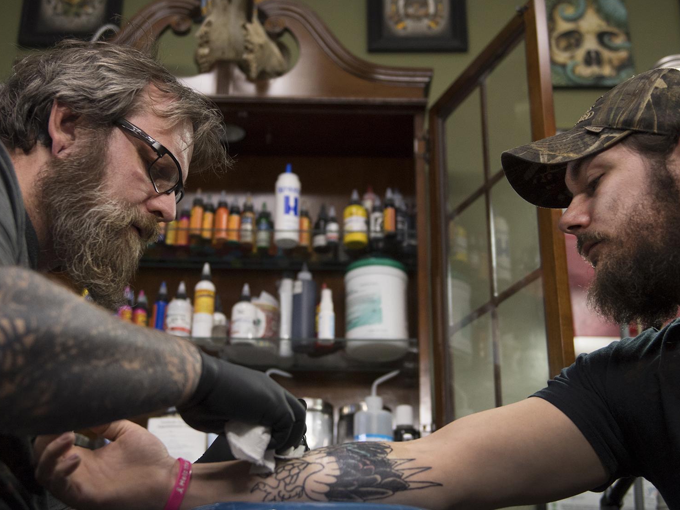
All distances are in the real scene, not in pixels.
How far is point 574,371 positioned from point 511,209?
2.87ft

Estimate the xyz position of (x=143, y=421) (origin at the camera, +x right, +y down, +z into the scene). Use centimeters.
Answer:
(-57, 48, 243)

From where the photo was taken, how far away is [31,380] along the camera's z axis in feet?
2.46

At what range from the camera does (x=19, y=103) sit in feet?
4.46

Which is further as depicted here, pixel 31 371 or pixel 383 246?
pixel 383 246

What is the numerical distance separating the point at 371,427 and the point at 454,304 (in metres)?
0.43

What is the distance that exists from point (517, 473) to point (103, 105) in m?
0.86

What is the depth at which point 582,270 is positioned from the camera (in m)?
2.74

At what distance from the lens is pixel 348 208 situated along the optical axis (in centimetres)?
258

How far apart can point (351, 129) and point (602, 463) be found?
1.64 metres

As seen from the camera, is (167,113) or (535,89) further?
(535,89)

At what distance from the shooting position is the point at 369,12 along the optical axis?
3.17 metres

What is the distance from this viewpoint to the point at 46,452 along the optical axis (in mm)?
981

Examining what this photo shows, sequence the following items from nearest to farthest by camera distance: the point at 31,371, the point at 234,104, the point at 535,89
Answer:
the point at 31,371, the point at 535,89, the point at 234,104

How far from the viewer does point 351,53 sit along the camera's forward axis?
8.91ft

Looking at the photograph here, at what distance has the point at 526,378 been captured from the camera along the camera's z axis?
2022mm

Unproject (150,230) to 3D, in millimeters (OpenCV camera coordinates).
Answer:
(-326, -42, 1439)

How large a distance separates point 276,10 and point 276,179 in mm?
551

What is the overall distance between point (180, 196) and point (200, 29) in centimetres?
126

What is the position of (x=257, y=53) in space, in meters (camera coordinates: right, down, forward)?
(-0.25, -0.62, 2.57)

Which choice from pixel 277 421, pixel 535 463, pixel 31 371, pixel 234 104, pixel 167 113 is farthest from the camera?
pixel 234 104

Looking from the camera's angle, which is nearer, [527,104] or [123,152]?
[123,152]

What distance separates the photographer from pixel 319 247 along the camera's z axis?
258 centimetres
